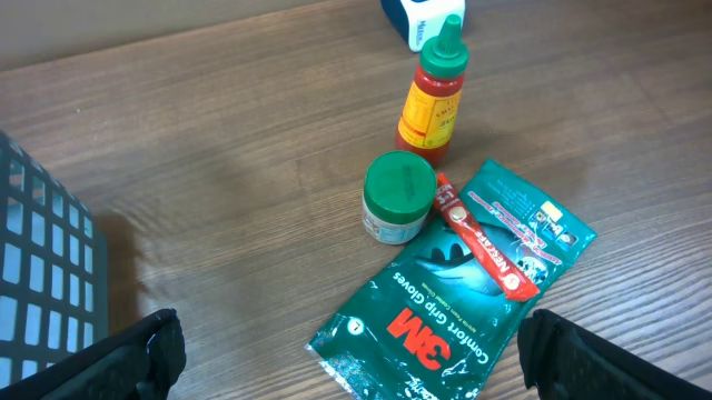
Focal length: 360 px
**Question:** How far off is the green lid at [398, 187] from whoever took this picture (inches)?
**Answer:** 12.8 inches.

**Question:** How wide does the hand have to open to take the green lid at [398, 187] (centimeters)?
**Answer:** 6.4 centimeters.

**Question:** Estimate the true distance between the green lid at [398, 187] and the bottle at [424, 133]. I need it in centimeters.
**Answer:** 7.7 centimeters.

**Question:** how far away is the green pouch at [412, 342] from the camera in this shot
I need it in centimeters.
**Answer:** 32.6 centimeters.

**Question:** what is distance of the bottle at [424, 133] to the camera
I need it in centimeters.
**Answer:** 36.8 centimeters.

